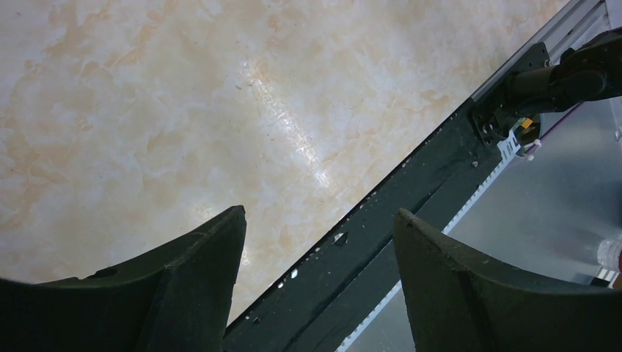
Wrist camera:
Give me the range from the camera to point (x=363, y=162).
[a] 1170 millimeters [b] 366 millimeters [c] 655 millimeters
-> b
Estimate the distance from the camera to point (x=338, y=152).
[a] 349 millimeters [b] 160 millimeters [c] 73 millimeters
-> a
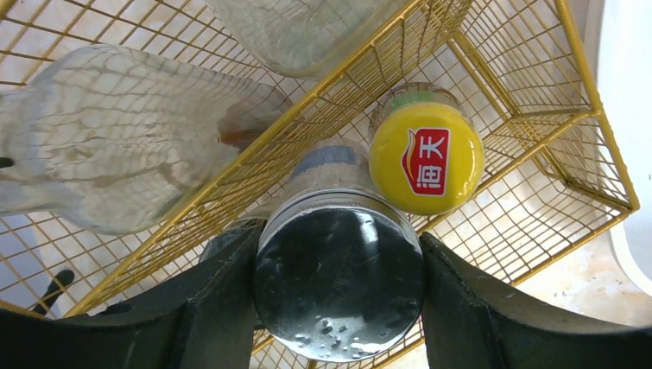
Give me the range from the camera to point (x=75, y=205).
[a] 113 millimeters [b] 280 millimeters [c] 178 millimeters [d] 71 millimeters
-> a
Estimate the distance from the camera to point (x=160, y=191).
[a] 135 millimeters [b] 250 millimeters
-> a
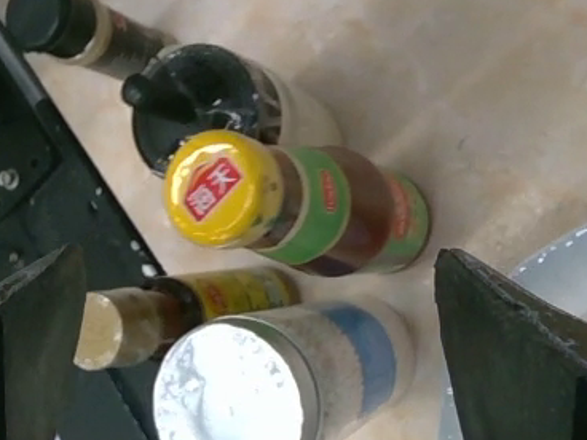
Give me the range from the camera to point (x=388, y=260).
[a] 304 millimeters [b] 430 millimeters
-> a
Estimate the distance from the camera to point (x=35, y=96).
[a] 461 millimeters [b] 870 millimeters
-> a
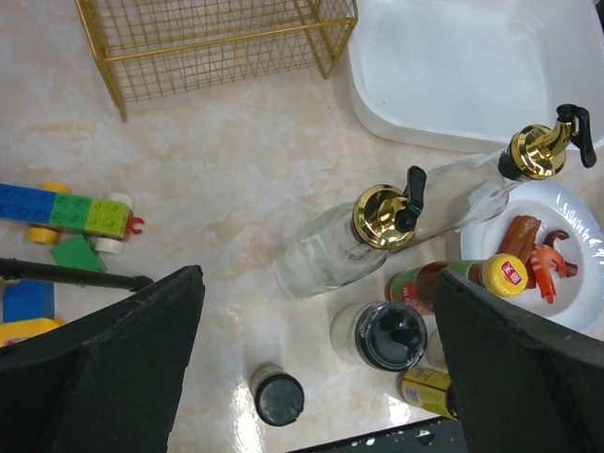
Give me the range from the camera to point (x=375, y=73).
[a] 545 millimeters [b] 855 millimeters
-> a
Estimate the distance from the camera to point (x=396, y=432).
[a] 444 millimeters [b] 239 millimeters
-> a
